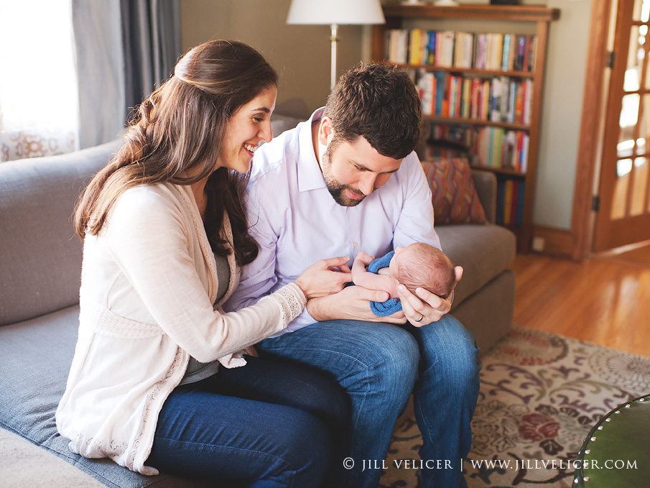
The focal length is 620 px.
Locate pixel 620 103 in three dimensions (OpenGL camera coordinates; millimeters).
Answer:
(1682, 798, -3525)

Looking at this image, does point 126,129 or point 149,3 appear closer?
point 126,129

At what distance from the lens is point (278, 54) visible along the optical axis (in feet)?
11.0

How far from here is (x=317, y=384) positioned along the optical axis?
4.56 ft

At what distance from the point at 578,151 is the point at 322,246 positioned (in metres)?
2.50

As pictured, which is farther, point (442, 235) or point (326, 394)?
point (442, 235)

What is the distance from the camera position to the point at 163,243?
1133 millimetres

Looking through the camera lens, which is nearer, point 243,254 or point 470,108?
point 243,254

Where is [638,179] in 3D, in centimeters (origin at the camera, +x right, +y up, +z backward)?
(192, 39, -377)

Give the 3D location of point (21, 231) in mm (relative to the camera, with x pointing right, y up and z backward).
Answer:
(-818, 33, -1678)

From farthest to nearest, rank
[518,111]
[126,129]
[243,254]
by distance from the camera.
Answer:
[518,111] → [126,129] → [243,254]

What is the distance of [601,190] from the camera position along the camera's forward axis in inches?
144

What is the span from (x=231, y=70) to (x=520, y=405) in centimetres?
155

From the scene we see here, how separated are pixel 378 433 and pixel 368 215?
57 cm

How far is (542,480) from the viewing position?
1.77 m

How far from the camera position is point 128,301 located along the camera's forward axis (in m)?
1.19

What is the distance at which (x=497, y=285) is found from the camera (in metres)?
2.49

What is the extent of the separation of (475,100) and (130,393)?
320 cm

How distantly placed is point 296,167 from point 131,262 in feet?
1.93

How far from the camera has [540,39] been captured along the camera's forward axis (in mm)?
3499

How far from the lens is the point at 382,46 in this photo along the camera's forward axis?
411 cm

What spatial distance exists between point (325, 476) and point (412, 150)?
2.49 feet

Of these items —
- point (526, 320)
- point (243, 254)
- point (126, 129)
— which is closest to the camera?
point (243, 254)
